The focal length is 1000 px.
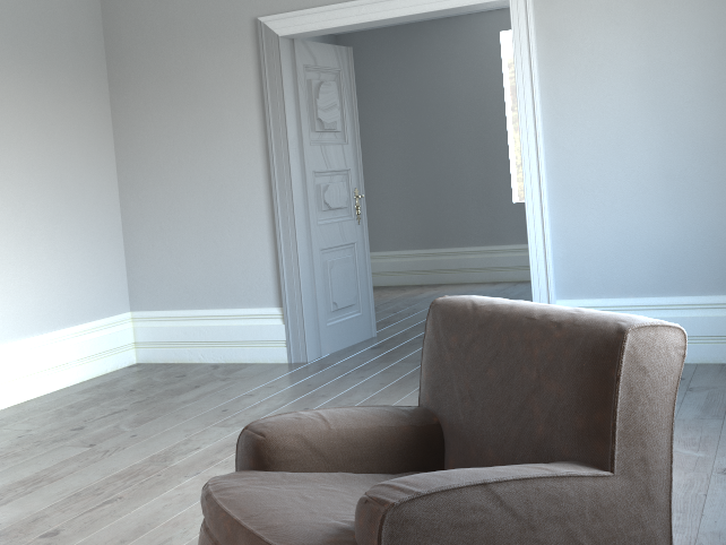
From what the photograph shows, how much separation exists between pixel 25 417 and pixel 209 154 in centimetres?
210

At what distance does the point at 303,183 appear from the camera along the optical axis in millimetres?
6436

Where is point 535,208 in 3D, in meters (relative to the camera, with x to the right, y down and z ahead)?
(0.97, -0.36, 5.73)

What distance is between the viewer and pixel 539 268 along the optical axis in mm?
5758

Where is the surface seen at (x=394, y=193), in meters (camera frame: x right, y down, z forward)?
(0.32, -0.81, 10.35)

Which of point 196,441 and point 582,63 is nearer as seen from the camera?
point 196,441

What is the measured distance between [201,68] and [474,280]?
4458 mm

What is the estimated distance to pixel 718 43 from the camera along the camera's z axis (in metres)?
5.29

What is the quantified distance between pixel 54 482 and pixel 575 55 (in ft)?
11.5

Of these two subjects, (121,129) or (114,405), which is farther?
(121,129)

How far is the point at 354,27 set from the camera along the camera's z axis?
6.16 m

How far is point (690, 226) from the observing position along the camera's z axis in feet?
17.9

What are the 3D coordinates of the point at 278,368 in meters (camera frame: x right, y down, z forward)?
(-0.53, 0.60, 6.28)

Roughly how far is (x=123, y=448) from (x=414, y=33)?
6.56 m

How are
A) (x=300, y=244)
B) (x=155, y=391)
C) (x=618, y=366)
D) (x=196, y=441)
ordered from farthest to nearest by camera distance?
(x=300, y=244), (x=155, y=391), (x=196, y=441), (x=618, y=366)

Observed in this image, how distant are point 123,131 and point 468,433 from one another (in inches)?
191

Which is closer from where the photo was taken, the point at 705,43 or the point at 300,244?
the point at 705,43

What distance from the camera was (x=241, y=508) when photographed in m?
2.18

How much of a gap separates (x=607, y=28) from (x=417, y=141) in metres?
4.77

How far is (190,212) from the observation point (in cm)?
662

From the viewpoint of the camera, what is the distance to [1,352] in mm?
5694

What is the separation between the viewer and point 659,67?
5409 mm

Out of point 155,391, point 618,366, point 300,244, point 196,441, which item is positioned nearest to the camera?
point 618,366
